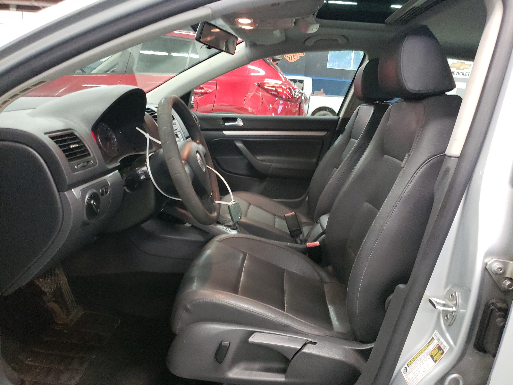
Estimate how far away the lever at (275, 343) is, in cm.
94.0
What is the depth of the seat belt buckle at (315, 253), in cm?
141.6
